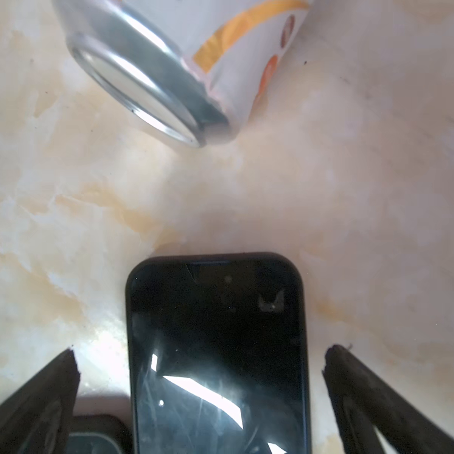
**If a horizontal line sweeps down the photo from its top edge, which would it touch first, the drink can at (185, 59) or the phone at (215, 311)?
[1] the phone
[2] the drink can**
2

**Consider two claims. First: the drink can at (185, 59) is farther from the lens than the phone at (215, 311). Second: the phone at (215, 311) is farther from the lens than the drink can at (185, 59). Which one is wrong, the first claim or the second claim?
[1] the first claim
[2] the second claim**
1

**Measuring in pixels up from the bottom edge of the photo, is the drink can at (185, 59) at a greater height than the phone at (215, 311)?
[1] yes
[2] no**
1

